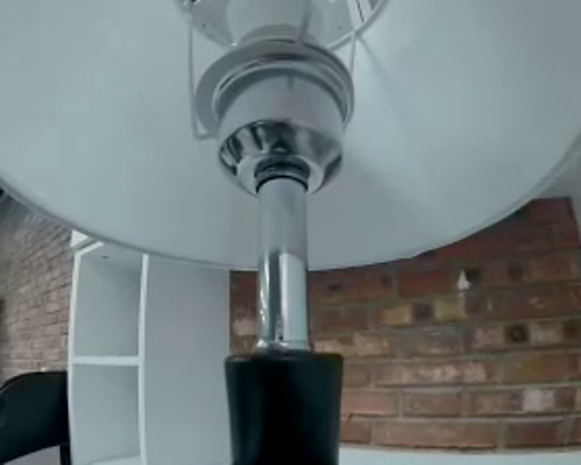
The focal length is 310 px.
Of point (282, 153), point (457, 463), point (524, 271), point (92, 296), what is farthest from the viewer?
point (92, 296)

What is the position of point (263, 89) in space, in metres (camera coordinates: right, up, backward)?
(-0.010, 0.053, -0.118)

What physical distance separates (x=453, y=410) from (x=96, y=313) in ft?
2.556

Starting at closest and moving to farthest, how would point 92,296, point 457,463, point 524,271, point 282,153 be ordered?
point 282,153 < point 457,463 < point 524,271 < point 92,296

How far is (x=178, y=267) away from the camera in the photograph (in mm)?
563

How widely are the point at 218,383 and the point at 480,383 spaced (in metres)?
0.510

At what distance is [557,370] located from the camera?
404mm

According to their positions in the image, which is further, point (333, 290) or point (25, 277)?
point (25, 277)

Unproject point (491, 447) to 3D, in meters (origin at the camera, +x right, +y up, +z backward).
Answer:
(0.362, -0.356, -0.403)

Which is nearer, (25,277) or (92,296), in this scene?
(92,296)

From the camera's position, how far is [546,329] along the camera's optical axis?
43.9 centimetres

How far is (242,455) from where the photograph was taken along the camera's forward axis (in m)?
0.077

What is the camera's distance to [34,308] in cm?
143.7

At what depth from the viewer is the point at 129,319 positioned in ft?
2.290

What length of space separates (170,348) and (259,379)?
48.2 centimetres

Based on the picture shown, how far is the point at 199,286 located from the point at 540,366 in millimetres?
655

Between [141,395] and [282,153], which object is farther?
[141,395]

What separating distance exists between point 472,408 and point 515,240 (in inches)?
12.65

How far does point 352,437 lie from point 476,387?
26.1 cm

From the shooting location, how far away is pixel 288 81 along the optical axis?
119 millimetres

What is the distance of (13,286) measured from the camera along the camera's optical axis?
1.738 meters

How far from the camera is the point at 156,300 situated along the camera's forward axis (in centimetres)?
49.5

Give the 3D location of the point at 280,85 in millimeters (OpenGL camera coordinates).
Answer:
(-4, 55, -118)
